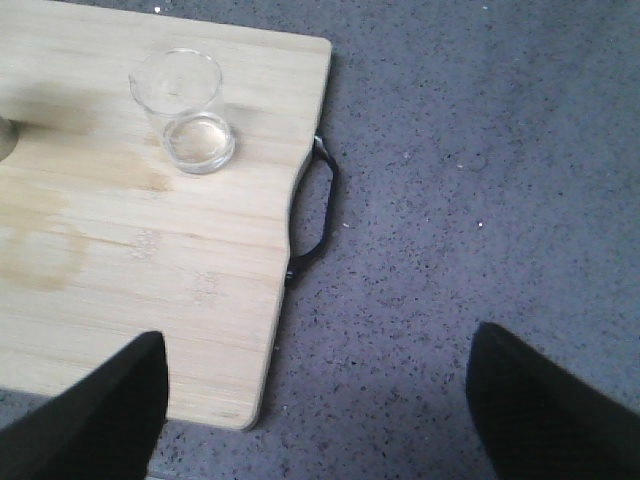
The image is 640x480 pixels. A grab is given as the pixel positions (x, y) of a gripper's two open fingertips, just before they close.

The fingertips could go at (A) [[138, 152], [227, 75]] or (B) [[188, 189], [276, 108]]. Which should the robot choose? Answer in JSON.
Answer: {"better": "A", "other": "slips"}

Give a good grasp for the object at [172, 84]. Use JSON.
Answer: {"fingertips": [[125, 125], [244, 93]]}

